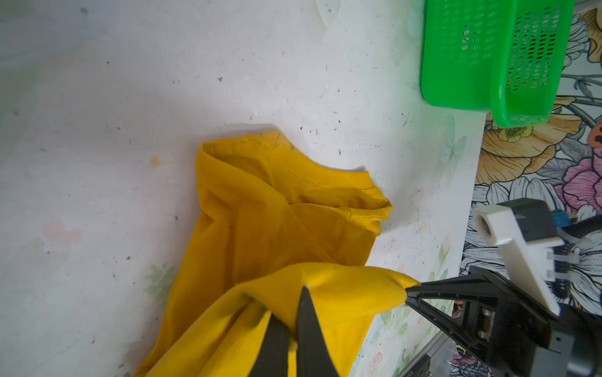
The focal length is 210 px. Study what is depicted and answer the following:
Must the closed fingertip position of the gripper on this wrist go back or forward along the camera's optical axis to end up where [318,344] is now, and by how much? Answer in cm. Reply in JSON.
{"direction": "back", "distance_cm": 3.0}

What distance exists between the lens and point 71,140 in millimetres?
113

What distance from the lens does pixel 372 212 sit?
241 mm

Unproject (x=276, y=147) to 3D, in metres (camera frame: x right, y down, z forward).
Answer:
(-0.014, -0.027, 0.179)

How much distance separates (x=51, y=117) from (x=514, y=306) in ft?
1.160

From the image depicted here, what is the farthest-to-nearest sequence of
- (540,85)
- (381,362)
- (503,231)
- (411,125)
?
(540,85) > (381,362) > (411,125) > (503,231)

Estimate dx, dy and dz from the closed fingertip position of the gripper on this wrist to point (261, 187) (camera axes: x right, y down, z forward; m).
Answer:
(-0.022, -0.047, 0.059)

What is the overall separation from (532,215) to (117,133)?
320mm

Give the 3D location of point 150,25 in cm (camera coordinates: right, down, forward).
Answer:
(-8.5, -8.6, 12.5)

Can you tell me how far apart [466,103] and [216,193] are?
310 mm

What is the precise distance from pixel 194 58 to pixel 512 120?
0.344 m

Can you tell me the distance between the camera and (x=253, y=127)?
0.560 feet

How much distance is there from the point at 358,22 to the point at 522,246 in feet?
0.815

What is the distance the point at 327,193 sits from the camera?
0.220 meters

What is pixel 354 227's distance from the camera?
232 mm

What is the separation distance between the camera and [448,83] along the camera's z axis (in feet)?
0.878

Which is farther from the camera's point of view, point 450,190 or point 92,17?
point 450,190

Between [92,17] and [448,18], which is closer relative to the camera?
[92,17]

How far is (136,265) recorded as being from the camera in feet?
0.455

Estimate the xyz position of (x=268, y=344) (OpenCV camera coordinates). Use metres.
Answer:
(-0.008, 0.047, 0.065)

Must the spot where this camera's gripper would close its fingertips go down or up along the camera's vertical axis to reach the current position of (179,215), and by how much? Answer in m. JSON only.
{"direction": "up", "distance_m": 0.029}

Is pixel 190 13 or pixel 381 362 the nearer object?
pixel 190 13

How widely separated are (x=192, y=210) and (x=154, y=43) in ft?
0.332

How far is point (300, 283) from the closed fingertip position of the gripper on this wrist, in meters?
0.009

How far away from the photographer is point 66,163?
0.373 feet

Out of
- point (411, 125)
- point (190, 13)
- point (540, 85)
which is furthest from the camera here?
point (540, 85)

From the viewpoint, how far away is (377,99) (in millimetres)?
255
